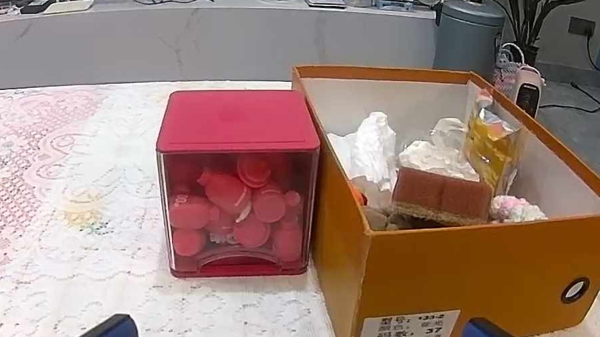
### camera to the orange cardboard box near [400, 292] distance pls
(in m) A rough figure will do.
Around 0.29 meters.

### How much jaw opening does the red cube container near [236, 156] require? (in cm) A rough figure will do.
My estimate is 11 centimeters.

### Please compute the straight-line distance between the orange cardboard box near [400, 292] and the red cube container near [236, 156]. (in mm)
~149 millimeters

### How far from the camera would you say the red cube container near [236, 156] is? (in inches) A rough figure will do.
It's about 14 inches away.

